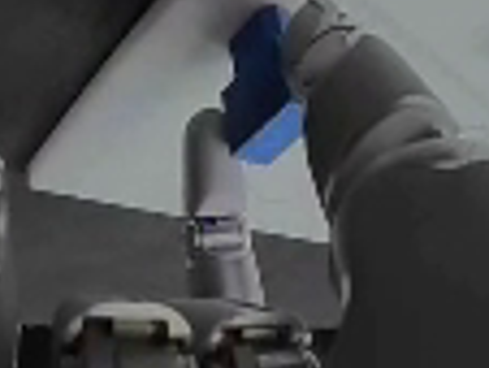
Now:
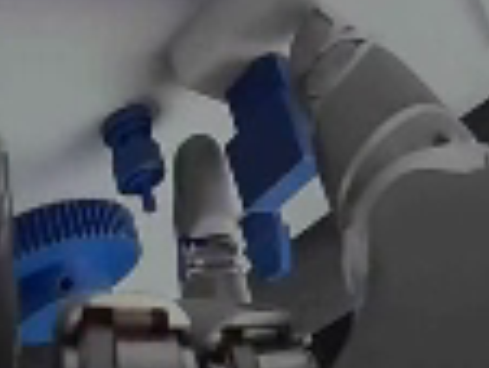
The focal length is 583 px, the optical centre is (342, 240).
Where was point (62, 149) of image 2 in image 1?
out of view
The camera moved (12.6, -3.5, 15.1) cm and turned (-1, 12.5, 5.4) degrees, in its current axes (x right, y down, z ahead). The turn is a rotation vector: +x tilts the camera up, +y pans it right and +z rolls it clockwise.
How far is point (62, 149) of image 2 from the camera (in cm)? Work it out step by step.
Same point in image 1: out of view, so can't triangulate
Depth by eye ≈ 14.0 cm
